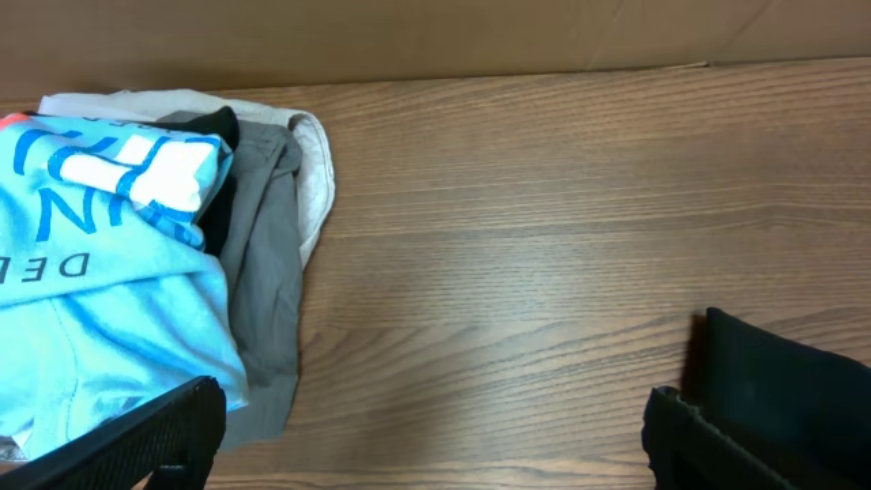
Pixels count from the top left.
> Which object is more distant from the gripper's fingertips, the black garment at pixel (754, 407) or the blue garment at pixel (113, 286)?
black garment
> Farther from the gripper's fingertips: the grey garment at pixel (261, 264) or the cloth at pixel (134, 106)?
cloth
